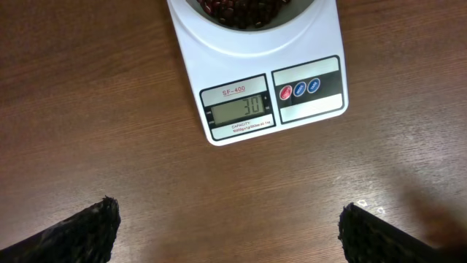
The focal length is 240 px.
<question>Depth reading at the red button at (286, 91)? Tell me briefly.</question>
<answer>About 24 cm.</answer>
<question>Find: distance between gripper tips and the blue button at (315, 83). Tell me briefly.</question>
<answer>About 18 cm.</answer>
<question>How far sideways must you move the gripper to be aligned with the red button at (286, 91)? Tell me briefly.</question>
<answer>Estimate: 5 cm right.</answer>
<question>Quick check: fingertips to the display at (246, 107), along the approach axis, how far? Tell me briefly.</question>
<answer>16 cm ahead.</answer>
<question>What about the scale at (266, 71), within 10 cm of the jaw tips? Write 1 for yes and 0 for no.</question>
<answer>0</answer>
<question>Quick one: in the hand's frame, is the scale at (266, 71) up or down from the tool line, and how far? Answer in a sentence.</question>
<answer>Move the gripper 2 cm up.</answer>
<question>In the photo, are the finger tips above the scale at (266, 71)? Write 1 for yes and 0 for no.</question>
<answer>0.</answer>
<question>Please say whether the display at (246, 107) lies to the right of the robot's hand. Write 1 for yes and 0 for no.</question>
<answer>1</answer>
